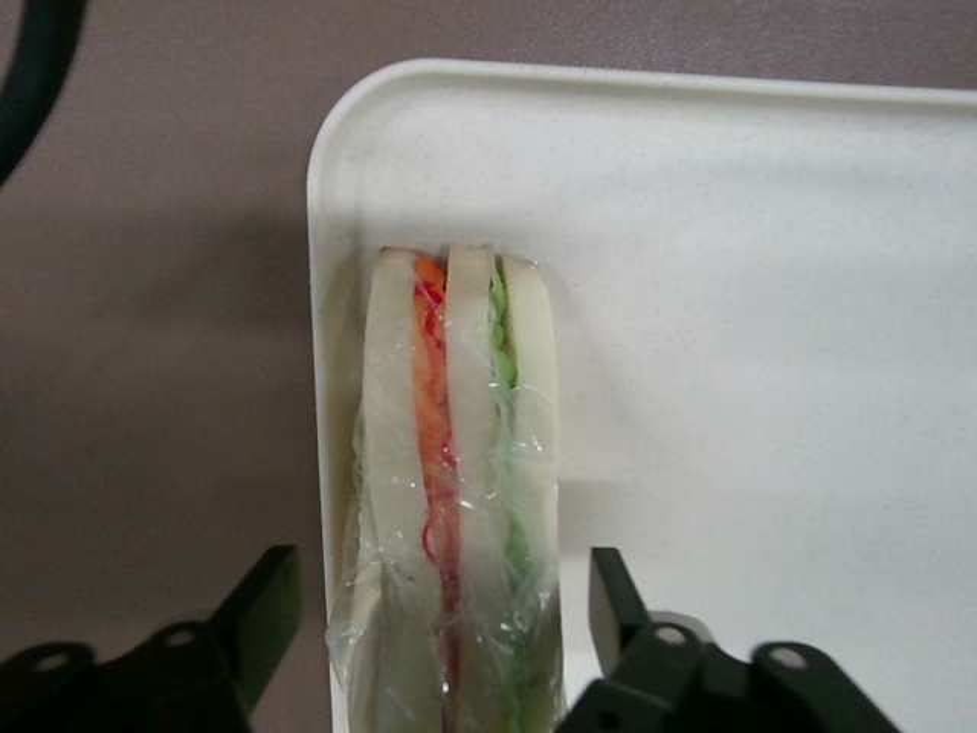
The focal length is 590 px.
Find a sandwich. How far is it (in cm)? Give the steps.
Pixel: (446, 625)
Opposite edges: (357, 489), (556, 489)
Size in pixels = 556 − 357 = 199 px
True size ≈ 4.6 cm
Depth = focal length × true size / size in pixels = 590 × 4.6 / 199 = 13.6 cm
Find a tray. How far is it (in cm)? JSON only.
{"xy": [754, 248], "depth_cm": 17.2}
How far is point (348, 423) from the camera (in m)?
0.190
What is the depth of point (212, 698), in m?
0.087
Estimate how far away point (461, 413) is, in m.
0.134
